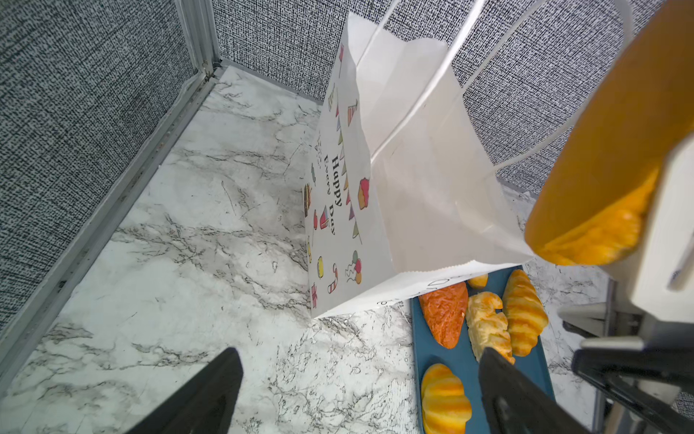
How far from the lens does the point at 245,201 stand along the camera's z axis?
15.86 inches

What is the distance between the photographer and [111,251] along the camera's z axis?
328mm

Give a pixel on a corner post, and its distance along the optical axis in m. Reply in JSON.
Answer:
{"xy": [195, 33], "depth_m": 0.475}

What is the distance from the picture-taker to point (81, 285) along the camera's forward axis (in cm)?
30.7

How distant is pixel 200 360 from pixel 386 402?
0.25 metres

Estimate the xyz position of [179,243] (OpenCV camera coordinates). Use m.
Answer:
(-0.234, 0.036, 0.353)

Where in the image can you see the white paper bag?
(414, 168)

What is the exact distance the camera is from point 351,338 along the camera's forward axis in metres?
0.36

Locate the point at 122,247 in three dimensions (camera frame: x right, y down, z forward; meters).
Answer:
(-0.295, 0.038, 0.333)

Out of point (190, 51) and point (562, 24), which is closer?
point (562, 24)

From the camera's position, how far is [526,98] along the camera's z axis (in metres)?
0.47

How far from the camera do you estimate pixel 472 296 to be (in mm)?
418

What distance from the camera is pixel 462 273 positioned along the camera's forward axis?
0.16 metres

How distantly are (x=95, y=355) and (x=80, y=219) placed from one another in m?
0.19

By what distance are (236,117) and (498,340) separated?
1.884 feet

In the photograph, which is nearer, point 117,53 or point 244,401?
point 244,401

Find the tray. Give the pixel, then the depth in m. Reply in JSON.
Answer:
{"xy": [424, 354], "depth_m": 0.379}

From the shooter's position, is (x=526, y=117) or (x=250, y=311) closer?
(x=250, y=311)

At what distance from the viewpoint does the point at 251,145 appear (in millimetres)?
447

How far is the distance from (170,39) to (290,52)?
0.20m
